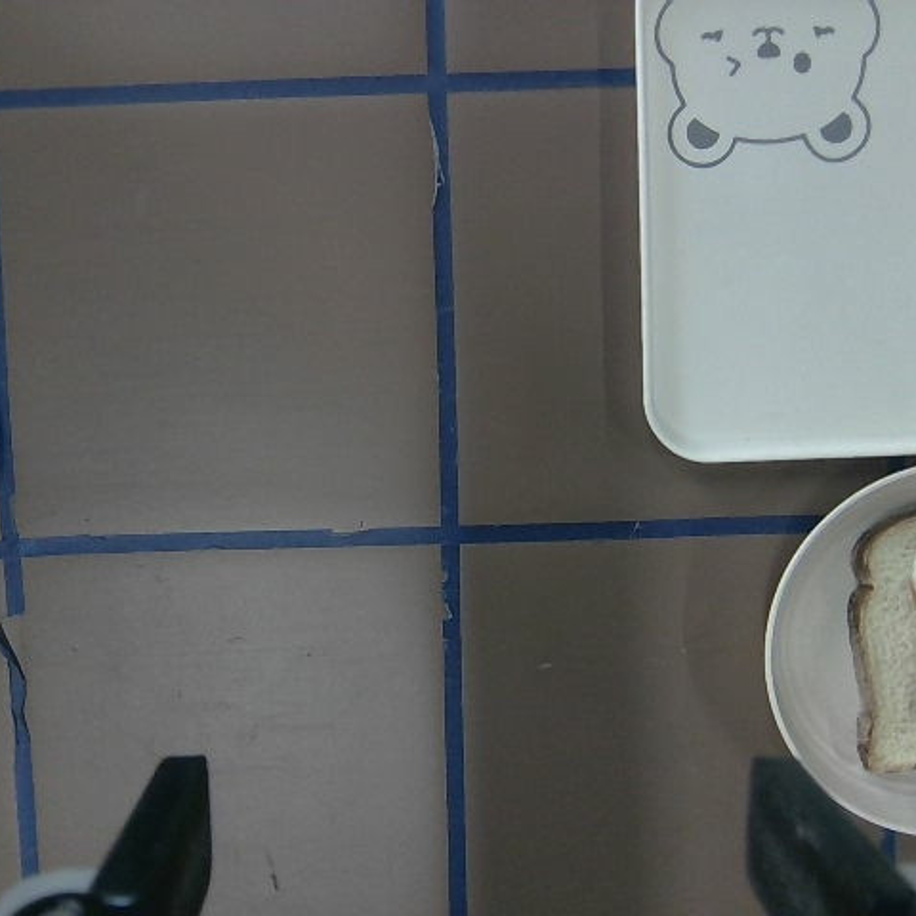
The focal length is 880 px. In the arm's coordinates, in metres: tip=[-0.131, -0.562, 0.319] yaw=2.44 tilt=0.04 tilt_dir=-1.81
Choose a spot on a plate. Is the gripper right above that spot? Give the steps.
Plate: at (808, 657)
Going straight down, the gripper lands at: (438, 526)
Offset right in the picture ≈ 0.200 m
Offset up in the picture ≈ -0.071 m
Picture right, in the arm's axes = (cos(yaw), sin(yaw)) = (cos(2.44), sin(2.44)) = (-0.764, 0.645)
Picture up, in the arm's axes = (-sin(yaw), cos(yaw)) = (-0.645, -0.764)
Move = offset right * picture right + offset up * picture up = 0.200 * (-0.764, 0.645) + (-0.071) * (-0.645, -0.764) = (-0.107, 0.183) m
Target = tip + move = (-0.131, -0.562) + (-0.107, 0.183) = (-0.238, -0.379) m
Length of the move = sqrt((-0.107)^2 + 0.183^2) = 0.212 m
Lined up (within 0.02 m)? 0.212 >= 0.02, so no
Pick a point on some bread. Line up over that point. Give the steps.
Bread: at (909, 678)
Going straight down, the gripper lands at: (438, 526)
Offset right in the picture ≈ 0.247 m
Offset up in the picture ≈ -0.079 m
Picture right, in the arm's axes = (cos(yaw), sin(yaw)) = (cos(2.44), sin(2.44)) = (-0.764, 0.645)
Picture up, in the arm's axes = (-sin(yaw), cos(yaw)) = (-0.645, -0.764)
Move = offset right * picture right + offset up * picture up = 0.247 * (-0.764, 0.645) + (-0.079) * (-0.645, -0.764) = (-0.138, 0.220) m
Target = tip + move = (-0.131, -0.562) + (-0.138, 0.220) = (-0.269, -0.342) m
Length of the move = sqrt((-0.138)^2 + 0.220^2) = 0.260 m
Lined up already (within 0.02 m)? 0.260 >= 0.02, so no
